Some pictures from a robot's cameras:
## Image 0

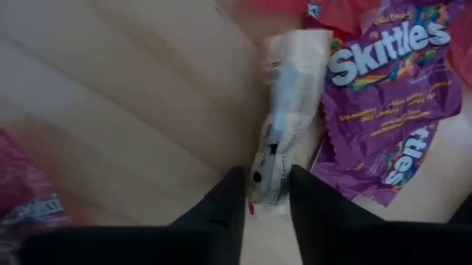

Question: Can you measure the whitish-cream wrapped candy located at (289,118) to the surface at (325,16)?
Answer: Just about 4.3 cm.

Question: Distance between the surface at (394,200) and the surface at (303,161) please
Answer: Best guess: 7.9 cm.

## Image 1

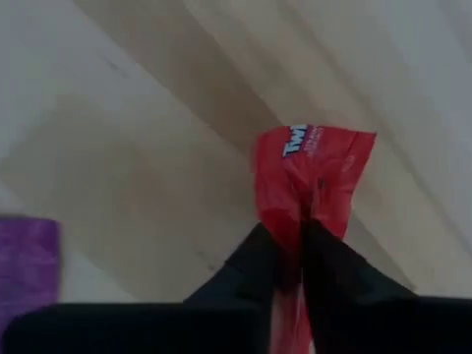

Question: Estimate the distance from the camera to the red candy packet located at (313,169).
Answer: Approximately 9.8 cm.

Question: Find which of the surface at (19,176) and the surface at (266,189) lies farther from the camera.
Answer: The surface at (19,176) is deeper.

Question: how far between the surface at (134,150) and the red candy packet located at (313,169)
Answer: Looks like 6.2 cm.

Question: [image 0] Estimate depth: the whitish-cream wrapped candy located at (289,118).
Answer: Approximately 9.1 cm.

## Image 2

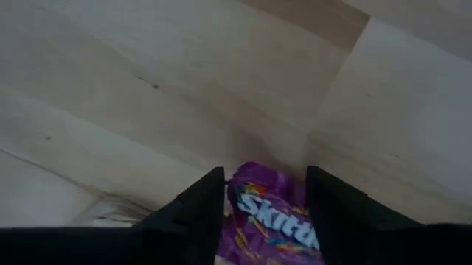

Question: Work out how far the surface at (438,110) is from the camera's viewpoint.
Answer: That's 9.2 cm.

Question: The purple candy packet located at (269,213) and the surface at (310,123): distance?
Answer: Approximately 4.2 cm.

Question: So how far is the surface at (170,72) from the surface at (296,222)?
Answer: I'd say 8.5 cm.

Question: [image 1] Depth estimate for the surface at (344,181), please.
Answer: 10.3 cm or so.

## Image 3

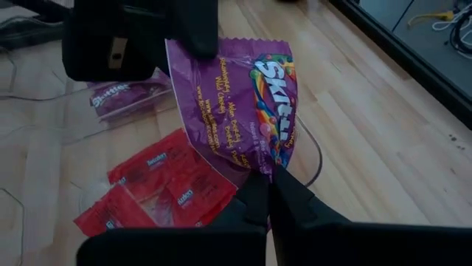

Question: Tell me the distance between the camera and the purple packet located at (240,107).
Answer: Roughly 9.9 cm.

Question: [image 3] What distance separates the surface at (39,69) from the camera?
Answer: 43.2 cm from the camera.

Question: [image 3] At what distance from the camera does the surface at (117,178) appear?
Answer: About 29.4 cm.

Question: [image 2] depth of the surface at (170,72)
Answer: Roughly 10.5 cm from the viewpoint.

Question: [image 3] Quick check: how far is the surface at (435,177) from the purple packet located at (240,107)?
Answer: I get 29.6 cm.

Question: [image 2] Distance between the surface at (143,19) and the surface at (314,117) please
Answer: That's roughly 8.1 cm.

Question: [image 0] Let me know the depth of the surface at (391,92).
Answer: Estimated at 10.8 cm.

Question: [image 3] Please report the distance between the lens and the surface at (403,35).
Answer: Somewhere near 178.7 cm.

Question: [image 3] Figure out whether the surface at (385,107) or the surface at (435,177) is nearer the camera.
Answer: That's the surface at (435,177).

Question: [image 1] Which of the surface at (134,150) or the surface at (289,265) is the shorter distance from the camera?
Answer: The surface at (289,265) sits closer.

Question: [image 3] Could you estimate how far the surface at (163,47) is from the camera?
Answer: Its depth is about 11.4 cm.

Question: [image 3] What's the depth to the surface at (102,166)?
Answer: The depth is 31.2 cm.

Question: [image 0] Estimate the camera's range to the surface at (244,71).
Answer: Looks like 9.7 cm.

